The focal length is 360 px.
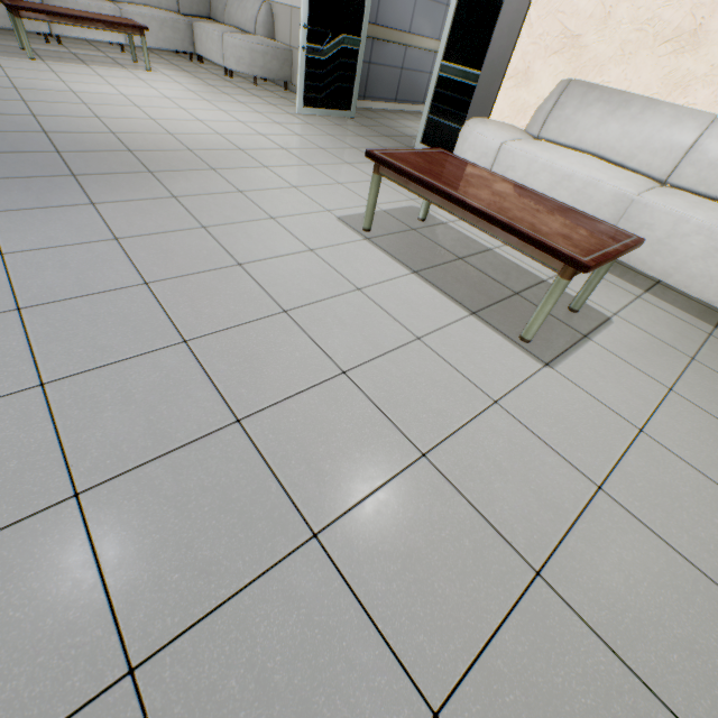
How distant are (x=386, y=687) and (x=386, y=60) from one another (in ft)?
27.1

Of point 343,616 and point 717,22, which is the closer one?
point 343,616

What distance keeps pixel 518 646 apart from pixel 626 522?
668 mm

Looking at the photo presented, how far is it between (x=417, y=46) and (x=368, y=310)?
717 cm

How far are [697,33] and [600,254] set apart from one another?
103 inches

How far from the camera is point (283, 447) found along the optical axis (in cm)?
129

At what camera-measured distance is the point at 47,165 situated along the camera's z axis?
2.58 metres

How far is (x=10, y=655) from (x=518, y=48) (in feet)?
17.5

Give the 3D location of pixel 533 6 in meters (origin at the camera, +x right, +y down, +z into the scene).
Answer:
(1.67, -3.38, 3.44)

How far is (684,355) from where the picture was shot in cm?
225

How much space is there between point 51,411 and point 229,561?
0.82 m

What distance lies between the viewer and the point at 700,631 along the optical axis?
1.09m

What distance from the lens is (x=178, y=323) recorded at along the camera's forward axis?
1646 millimetres

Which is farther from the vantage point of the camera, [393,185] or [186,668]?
[393,185]

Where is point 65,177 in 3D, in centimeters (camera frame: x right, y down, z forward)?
(-203, -126, 249)

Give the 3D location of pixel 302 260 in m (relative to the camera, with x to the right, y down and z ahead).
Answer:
(-0.36, -0.62, 2.25)

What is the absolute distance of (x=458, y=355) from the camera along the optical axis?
1847 millimetres

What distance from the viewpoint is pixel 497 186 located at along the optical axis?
2.30 meters

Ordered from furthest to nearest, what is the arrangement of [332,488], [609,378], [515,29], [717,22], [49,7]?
1. [49,7]
2. [515,29]
3. [717,22]
4. [609,378]
5. [332,488]

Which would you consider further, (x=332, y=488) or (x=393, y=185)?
(x=393, y=185)

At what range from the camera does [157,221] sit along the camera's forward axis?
89.8 inches

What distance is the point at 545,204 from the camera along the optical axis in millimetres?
2203

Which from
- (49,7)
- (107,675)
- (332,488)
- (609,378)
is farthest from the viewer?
(49,7)
